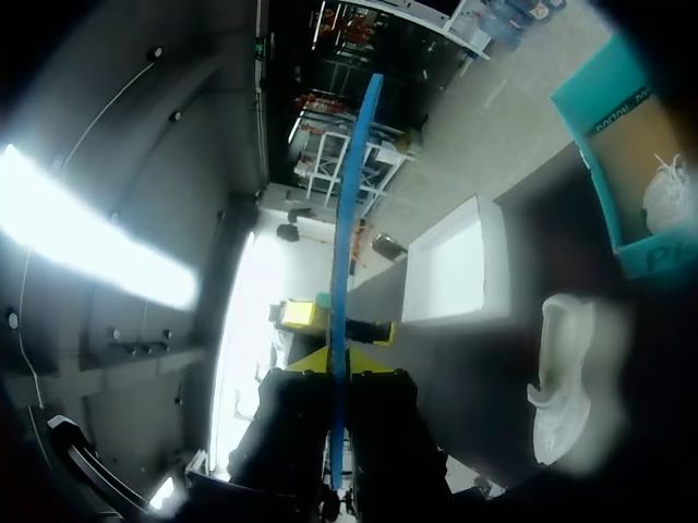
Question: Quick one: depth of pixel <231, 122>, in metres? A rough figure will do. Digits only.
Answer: 3.0

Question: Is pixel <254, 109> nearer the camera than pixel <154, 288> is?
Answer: No.

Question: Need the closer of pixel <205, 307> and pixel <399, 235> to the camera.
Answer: pixel <399, 235>

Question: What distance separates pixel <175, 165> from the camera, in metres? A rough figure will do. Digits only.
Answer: 2.4

